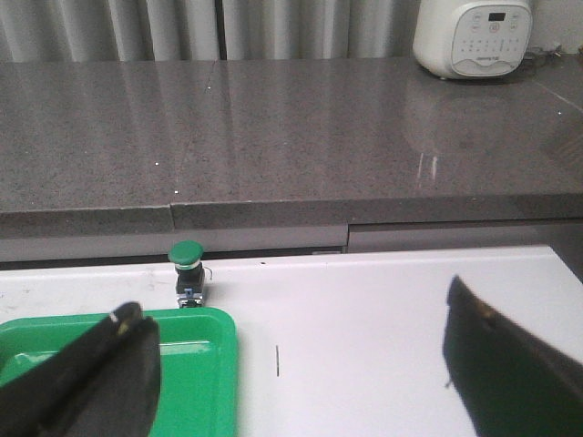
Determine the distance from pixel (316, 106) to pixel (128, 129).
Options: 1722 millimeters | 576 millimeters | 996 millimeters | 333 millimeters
333 millimeters
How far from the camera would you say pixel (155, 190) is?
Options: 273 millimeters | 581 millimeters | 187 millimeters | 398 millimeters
581 millimeters
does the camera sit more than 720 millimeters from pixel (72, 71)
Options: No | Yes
Yes
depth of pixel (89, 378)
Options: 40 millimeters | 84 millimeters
84 millimeters
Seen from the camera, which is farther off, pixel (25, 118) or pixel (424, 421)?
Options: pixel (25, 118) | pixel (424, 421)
pixel (25, 118)
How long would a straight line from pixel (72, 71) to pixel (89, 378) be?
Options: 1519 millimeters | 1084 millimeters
1084 millimeters
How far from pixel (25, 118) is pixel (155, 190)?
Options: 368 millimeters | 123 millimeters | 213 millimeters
368 millimeters
